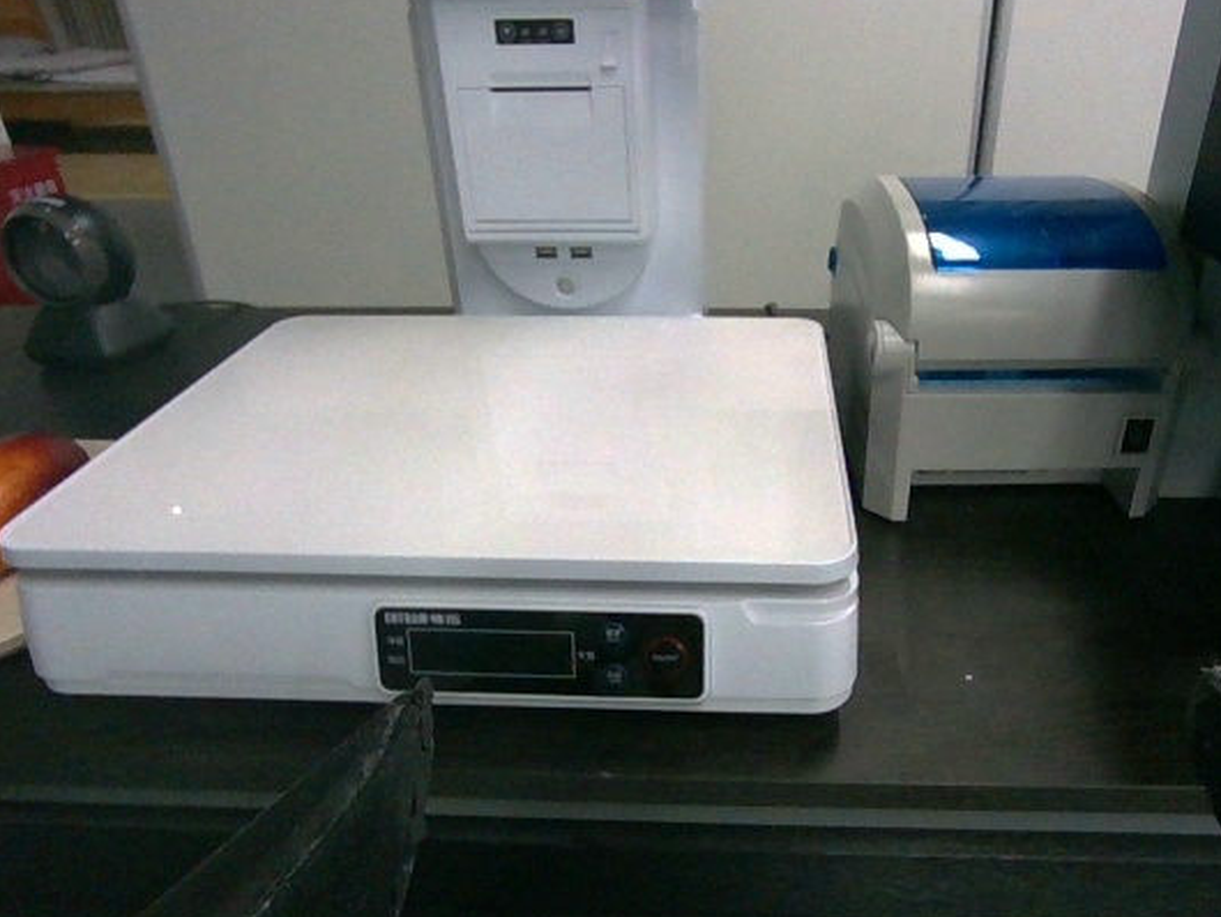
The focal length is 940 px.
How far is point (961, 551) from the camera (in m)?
0.525
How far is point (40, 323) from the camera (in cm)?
76.9
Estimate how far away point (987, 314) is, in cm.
48.3
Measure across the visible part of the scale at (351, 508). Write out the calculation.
Physical size ≈ 34.9 cm
Edge pixels: (38, 503), (851, 516)
Size in the image = sqrt((851 - 38)^2 + (516 - 503)^2) = 813 px
